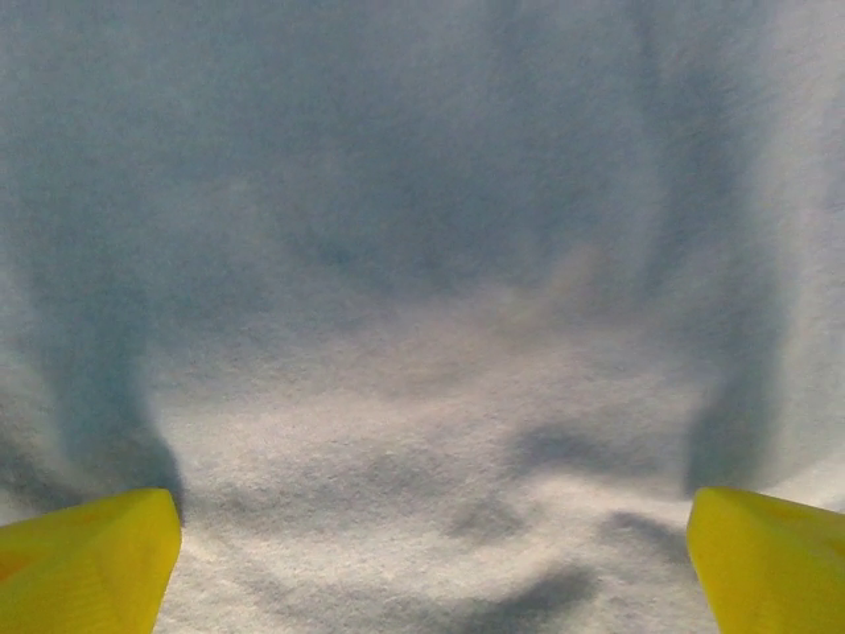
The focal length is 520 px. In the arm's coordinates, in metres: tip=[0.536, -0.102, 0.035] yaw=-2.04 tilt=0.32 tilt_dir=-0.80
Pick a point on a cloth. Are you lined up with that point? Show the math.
Cloth: at (423, 264)
Going straight down, the gripper lands at: (428, 499)
Error right in the image ≈ 0.000 m
Error up in the image ≈ 0.045 m
Image right, in the arm's axes = (cos(yaw), sin(yaw)) = (cos(-2.04), sin(-2.04)) = (-0.452, -0.892)
Image up, in the arm's axes = (-sin(yaw), cos(yaw)) = (0.892, -0.452)
Move = error right · image right + error up · image up = 0.000 · (-0.452, -0.892) + 0.045 · (0.892, -0.452) = (0.040, -0.020) m
Goal = tip + move = (0.536, -0.102) + (0.040, -0.020) = (0.576, -0.122) m
Distance to move = √(0.040² + (-0.020)²) = 0.045 m
Lined up (within 0.02 m)? 0.045 ≥ 0.02, so no
